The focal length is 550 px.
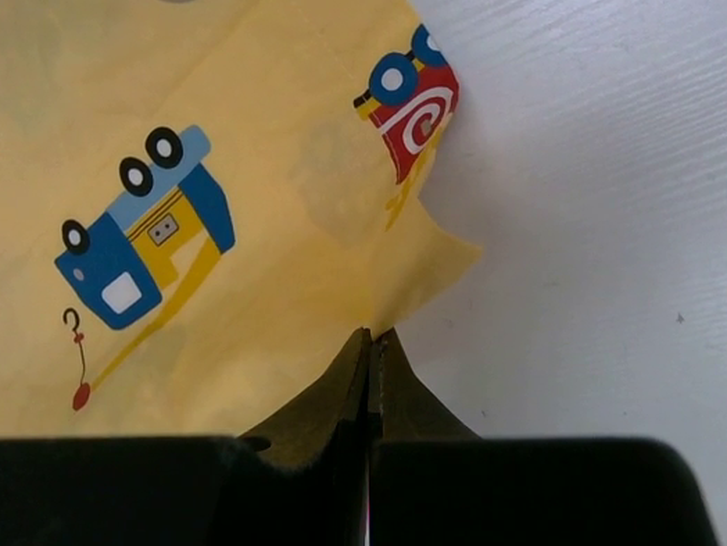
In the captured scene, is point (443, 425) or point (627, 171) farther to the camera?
point (627, 171)

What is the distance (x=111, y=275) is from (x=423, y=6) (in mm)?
192

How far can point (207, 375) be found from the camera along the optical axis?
273 mm

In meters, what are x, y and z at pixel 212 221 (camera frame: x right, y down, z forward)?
(-0.065, -0.022, 0.242)

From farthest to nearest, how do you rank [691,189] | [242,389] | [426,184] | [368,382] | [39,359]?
1. [39,359]
2. [242,389]
3. [426,184]
4. [691,189]
5. [368,382]

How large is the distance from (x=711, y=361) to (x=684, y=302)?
0.083 ft

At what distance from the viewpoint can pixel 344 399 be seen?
9.5cm

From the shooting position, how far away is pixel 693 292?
0.607 feet

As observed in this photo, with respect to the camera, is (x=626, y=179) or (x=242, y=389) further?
(x=242, y=389)

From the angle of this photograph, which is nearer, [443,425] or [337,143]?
[443,425]

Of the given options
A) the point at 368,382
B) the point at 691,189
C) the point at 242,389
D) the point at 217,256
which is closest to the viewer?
the point at 368,382

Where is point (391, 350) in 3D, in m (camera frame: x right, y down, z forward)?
(0.006, 0.017, 0.123)

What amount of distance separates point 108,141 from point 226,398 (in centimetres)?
13.1

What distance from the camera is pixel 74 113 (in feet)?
0.818

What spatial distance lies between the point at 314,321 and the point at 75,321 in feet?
0.462

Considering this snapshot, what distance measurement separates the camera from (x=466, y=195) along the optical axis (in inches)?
7.95

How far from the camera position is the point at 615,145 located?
17.8cm

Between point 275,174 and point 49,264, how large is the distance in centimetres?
14.2

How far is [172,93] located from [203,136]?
2.1cm

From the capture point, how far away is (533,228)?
0.197 metres

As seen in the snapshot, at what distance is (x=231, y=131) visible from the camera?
0.736ft

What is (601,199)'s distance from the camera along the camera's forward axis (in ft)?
0.609

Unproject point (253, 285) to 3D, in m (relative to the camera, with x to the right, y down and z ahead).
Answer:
(-0.048, 0.005, 0.243)
